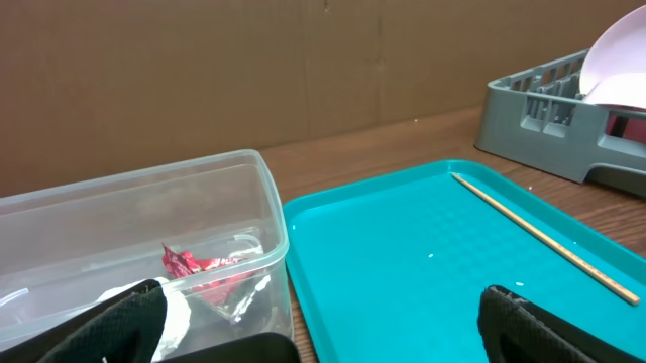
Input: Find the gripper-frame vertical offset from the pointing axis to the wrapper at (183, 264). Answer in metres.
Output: down 0.155 metres
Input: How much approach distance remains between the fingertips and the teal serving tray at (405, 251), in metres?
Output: 0.211 metres
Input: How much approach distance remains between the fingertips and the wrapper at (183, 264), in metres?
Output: 0.198 metres
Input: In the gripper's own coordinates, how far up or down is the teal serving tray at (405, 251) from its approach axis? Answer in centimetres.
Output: down 14.7 centimetres
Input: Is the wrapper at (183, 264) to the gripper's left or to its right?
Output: left
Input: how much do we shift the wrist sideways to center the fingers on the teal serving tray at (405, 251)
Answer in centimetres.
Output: right 8.8 centimetres
